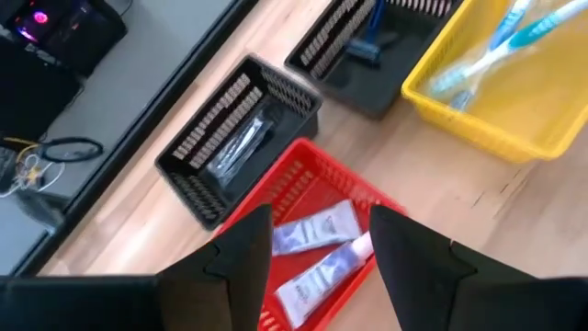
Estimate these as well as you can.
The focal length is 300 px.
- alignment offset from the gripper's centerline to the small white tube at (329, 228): 0.7 in right; 3.4 in down
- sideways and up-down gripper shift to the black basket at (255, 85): 2.3 in left; 1.1 in up
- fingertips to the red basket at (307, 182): 7.2 in
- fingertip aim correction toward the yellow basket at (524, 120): 7.2 in right; 0.3 in up
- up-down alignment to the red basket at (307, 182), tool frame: 2.2 in down
